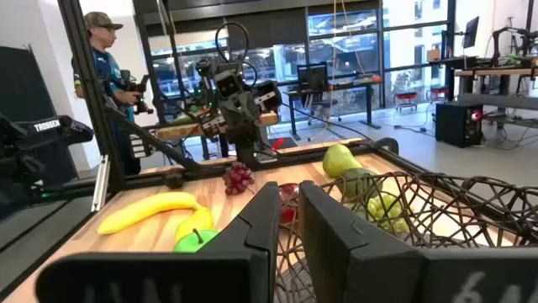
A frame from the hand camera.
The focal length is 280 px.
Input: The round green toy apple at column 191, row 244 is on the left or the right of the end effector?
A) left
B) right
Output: A
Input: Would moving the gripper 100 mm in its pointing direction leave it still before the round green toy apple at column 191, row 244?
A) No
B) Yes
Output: B
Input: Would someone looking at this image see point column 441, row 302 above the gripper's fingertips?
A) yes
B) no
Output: B
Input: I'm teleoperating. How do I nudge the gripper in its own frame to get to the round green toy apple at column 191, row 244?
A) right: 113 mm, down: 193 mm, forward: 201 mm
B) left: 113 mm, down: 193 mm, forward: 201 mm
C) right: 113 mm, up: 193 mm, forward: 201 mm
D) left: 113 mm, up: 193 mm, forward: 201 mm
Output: B
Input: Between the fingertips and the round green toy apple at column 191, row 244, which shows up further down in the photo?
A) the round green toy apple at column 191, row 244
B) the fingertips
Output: A
